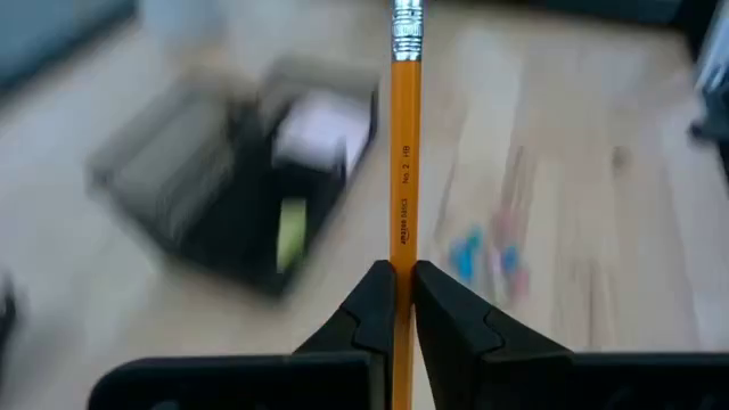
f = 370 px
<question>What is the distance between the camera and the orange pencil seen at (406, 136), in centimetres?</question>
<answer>9.0</answer>
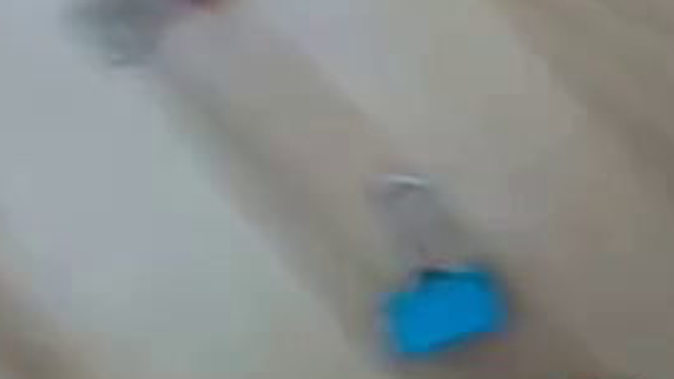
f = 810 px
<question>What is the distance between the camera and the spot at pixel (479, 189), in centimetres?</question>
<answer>11.3</answer>
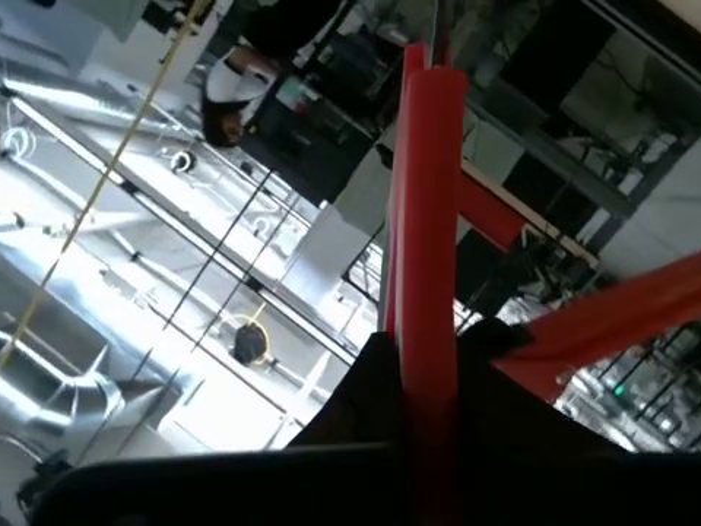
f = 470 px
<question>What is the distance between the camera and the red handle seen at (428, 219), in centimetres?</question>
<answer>8.4</answer>
